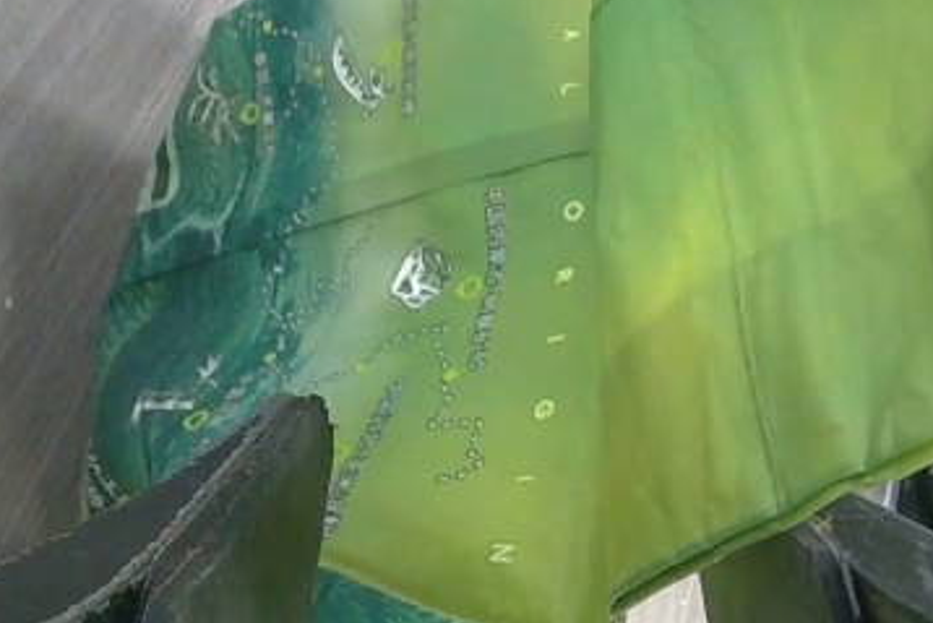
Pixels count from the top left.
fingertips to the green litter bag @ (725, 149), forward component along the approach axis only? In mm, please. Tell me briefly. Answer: I'd say 7 mm.
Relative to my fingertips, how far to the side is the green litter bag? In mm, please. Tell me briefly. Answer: Roughly 26 mm to the right.
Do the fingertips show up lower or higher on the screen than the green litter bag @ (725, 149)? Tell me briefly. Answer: The fingertips are lower in the image.
